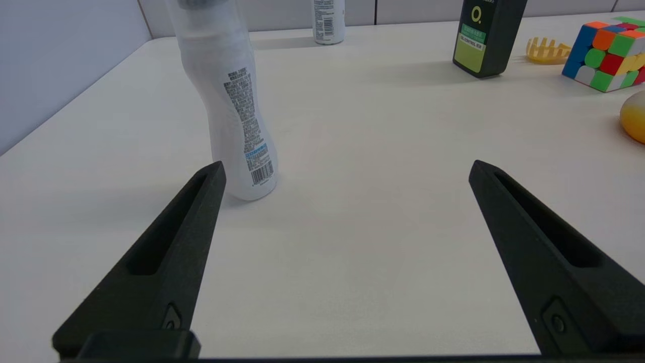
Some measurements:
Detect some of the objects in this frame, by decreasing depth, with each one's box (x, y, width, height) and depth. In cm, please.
- white plastic bottle: [312, 0, 33, 44], 48.4 cm
- yellow hair claw clip: [526, 37, 45, 28], 41.9 cm
- black and green box: [453, 0, 74, 78], 35.2 cm
- Rubik's cube: [562, 17, 83, 75], 33.8 cm
- white plastic bottle: [166, 0, 112, 200], 17.4 cm

